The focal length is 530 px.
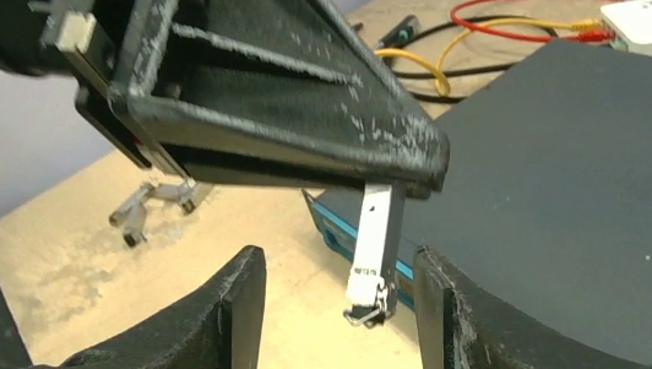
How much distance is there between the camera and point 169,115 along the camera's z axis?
13.1 centimetres

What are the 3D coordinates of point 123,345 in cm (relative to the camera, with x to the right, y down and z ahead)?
(-3.1, 2.4, 8.1)

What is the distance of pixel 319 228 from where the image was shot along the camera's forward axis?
41.3cm

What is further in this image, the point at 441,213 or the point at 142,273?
the point at 142,273

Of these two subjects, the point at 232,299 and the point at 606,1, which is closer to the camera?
the point at 232,299

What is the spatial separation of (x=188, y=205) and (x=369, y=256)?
15.62 inches

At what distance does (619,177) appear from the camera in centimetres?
32.8

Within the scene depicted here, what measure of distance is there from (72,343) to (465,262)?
1.011ft

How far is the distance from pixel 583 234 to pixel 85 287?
0.40m

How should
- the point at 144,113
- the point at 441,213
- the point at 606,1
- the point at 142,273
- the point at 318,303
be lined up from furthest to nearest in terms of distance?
the point at 606,1 → the point at 142,273 → the point at 318,303 → the point at 441,213 → the point at 144,113

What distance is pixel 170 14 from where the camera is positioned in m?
0.14

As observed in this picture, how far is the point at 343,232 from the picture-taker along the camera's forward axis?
1.214 feet

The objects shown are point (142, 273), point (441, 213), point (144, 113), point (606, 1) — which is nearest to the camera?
point (144, 113)

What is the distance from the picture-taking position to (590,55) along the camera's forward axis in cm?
44.9

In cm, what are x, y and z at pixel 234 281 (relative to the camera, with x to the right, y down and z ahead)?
(-1.9, 2.0, 11.2)

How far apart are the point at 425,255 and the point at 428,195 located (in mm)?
28

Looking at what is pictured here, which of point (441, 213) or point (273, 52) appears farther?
point (441, 213)

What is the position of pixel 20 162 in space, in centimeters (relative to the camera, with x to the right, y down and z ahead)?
(-36.9, -2.6, 65.4)

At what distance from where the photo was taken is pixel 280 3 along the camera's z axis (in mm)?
152

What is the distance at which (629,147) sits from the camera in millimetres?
347

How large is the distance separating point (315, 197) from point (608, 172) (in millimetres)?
217

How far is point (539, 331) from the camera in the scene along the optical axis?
0.09m

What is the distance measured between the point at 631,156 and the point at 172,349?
34.6 cm
